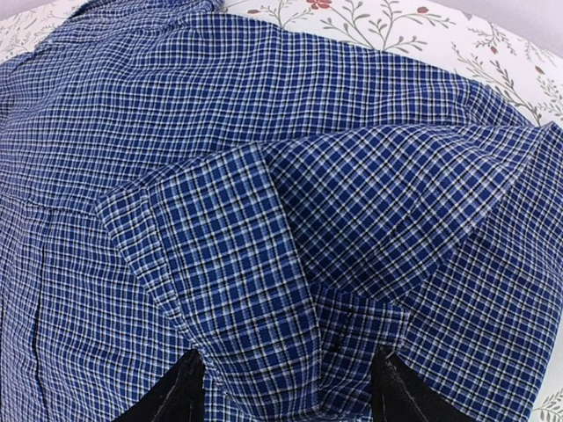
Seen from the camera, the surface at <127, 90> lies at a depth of 16.5 cm.
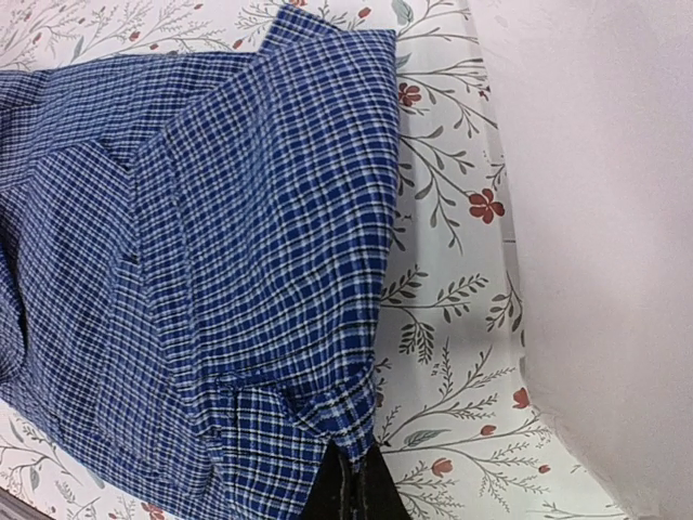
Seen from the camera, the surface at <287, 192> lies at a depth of 15.7 cm.
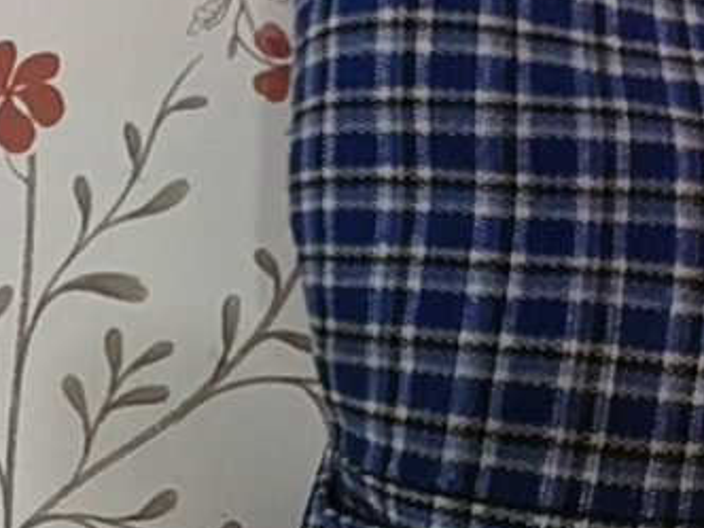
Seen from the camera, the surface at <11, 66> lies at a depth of 10.9 cm.
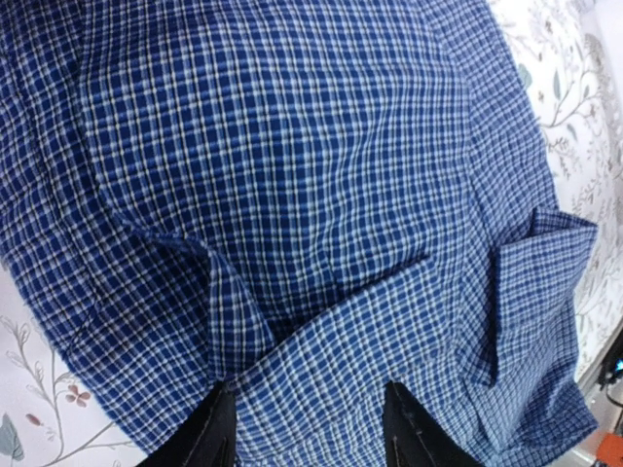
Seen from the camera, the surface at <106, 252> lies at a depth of 10.5 cm.
